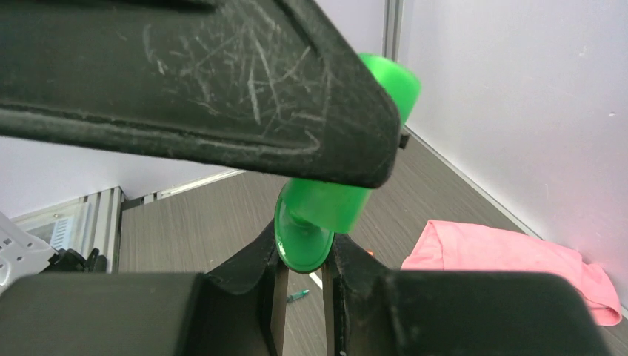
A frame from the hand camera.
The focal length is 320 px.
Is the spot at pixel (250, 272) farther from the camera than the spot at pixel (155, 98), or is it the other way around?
spot at pixel (250, 272)

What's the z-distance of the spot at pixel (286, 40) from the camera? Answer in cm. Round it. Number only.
5

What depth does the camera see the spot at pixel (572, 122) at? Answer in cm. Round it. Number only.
46

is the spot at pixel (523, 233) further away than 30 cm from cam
yep

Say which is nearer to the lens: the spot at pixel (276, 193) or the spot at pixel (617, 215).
spot at pixel (617, 215)

